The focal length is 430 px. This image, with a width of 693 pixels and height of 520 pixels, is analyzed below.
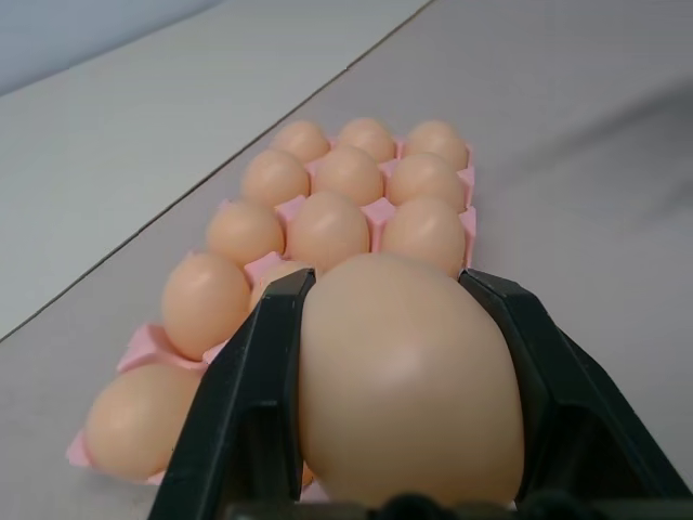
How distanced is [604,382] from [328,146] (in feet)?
0.74

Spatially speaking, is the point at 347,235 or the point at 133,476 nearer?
the point at 133,476

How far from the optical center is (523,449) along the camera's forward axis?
0.07 metres

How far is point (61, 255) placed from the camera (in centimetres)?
25.7

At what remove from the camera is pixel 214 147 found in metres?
0.34

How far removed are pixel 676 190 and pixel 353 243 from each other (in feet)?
0.66

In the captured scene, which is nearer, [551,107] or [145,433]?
[145,433]

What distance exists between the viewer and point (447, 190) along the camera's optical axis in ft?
0.69

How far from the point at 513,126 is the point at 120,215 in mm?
290

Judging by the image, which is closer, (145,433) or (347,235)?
(145,433)

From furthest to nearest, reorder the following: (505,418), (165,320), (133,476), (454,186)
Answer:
(454,186), (165,320), (133,476), (505,418)

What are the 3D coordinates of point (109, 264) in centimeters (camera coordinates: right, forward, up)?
(-13.8, 24.7, -0.2)

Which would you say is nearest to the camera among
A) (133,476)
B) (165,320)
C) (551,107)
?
(133,476)

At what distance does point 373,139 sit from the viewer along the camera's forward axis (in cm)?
25.4

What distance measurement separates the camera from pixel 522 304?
0.08 metres

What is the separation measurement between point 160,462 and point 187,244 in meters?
0.15

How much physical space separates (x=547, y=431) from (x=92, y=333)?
0.21 m

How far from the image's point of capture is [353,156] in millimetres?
225

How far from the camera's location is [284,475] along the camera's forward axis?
0.06 m

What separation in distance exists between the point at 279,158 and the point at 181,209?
0.292ft

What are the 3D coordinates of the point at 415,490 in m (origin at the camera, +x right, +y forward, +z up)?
(0.010, 0.062, -0.033)

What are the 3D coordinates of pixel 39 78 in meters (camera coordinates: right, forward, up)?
(-0.380, 0.521, 0.228)

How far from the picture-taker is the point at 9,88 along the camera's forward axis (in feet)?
1.62
